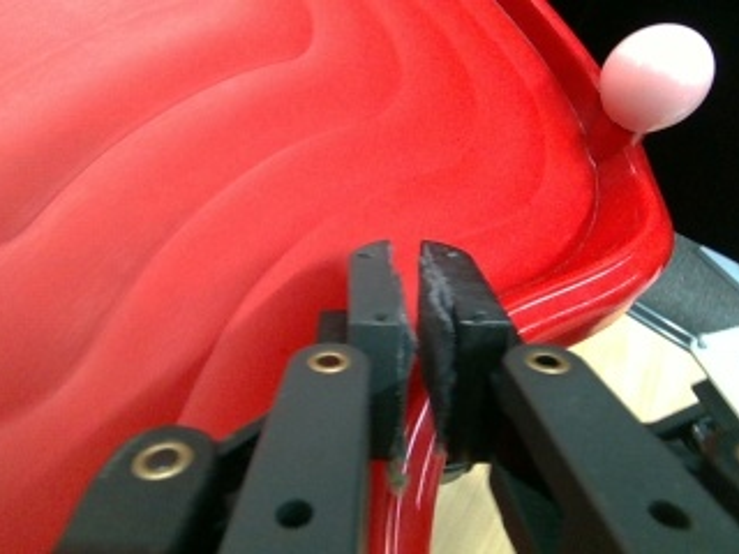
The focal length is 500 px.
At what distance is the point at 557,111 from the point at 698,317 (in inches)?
57.88

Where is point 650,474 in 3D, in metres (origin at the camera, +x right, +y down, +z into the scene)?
(0.029, 0.021, 0.053)

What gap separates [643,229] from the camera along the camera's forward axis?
0.491ft

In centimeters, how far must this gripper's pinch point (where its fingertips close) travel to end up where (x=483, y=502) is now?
35.7

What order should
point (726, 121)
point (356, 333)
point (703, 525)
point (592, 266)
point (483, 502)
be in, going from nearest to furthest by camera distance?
point (703, 525) < point (356, 333) < point (592, 266) < point (483, 502) < point (726, 121)

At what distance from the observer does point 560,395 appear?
0.216 ft

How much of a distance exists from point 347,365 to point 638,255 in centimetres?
11.0

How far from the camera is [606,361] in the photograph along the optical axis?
1.655ft

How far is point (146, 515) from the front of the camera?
5.1cm

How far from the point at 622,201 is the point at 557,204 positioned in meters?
0.020

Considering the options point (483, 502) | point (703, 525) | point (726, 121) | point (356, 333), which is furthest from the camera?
point (726, 121)

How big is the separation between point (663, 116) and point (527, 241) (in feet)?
0.196

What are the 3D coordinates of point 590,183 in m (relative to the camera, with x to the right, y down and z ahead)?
(0.076, -0.032, 0.176)

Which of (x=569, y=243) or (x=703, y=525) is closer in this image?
(x=703, y=525)

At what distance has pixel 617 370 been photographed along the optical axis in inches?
19.73

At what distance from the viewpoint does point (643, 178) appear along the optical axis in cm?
16.5

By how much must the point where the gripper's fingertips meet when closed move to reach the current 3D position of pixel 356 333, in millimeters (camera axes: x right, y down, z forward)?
(-9, 7, -31)

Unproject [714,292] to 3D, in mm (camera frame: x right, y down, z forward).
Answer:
(989, 43, 1454)

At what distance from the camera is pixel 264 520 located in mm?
48

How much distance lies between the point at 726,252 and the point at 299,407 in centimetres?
136.7

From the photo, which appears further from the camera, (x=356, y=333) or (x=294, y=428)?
(x=356, y=333)

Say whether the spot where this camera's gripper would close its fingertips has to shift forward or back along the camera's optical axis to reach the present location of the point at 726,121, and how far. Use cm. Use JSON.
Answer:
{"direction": "forward", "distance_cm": 85.8}

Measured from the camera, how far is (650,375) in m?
0.504

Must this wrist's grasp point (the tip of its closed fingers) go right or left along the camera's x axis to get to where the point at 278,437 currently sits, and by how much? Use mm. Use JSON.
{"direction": "left", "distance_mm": 17}

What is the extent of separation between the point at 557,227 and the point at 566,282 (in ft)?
0.105

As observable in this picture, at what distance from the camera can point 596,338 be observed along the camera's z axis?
0.520 metres
